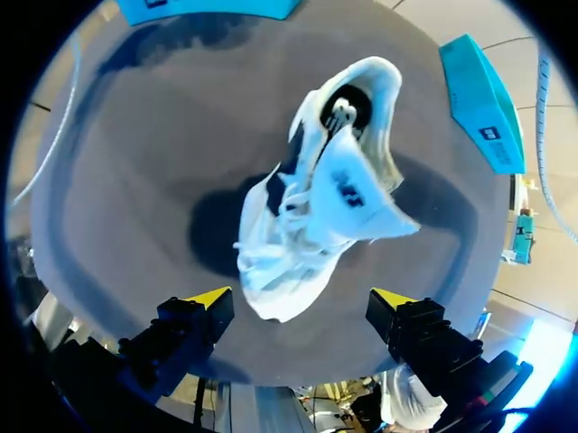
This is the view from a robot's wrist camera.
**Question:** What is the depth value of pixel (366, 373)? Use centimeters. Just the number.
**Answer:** 31.4

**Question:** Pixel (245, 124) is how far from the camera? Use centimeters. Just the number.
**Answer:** 19.9

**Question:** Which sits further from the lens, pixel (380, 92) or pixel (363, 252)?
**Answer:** pixel (363, 252)

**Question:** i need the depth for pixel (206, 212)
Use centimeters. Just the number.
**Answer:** 20.1

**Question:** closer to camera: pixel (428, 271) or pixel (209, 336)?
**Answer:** pixel (209, 336)

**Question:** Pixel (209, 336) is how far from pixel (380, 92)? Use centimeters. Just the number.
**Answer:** 22.4

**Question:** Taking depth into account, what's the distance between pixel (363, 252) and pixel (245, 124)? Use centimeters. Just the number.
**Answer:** 23.1

